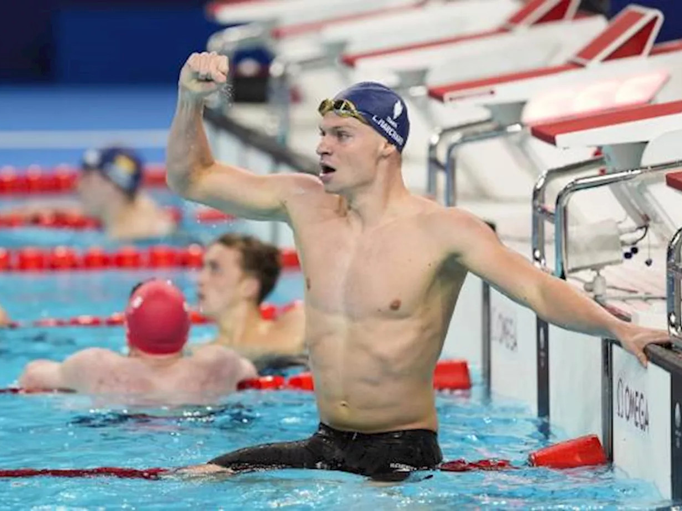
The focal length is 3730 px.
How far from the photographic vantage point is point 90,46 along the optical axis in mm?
38722

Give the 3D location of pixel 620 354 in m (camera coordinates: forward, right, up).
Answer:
(10.19, 0.77, -0.27)

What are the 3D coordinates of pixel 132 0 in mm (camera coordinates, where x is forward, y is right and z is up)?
(39471, -2209, 2703)

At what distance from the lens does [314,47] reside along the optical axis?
2505cm

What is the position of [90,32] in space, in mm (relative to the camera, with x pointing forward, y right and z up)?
(38409, -2582, 2300)

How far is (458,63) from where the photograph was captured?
17.4 m

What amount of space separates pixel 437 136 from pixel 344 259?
4.83m

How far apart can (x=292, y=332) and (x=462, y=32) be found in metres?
7.77

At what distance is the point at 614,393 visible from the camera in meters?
10.4

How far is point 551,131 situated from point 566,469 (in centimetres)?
175

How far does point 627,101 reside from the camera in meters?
13.6

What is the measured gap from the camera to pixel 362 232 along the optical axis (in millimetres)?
9805

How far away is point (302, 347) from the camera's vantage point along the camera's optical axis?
1375 centimetres

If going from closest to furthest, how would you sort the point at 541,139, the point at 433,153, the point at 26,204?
the point at 541,139 → the point at 433,153 → the point at 26,204

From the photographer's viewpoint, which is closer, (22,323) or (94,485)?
(94,485)

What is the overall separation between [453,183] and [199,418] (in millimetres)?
2683

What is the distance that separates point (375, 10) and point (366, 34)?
12.9 feet

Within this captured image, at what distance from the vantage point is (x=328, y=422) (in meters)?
9.89

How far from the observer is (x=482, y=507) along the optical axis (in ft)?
30.4

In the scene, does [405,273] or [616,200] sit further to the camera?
[616,200]

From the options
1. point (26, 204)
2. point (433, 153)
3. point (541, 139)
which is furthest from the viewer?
point (26, 204)

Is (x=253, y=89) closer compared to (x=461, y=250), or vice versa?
(x=461, y=250)

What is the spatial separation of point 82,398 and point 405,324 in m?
2.82
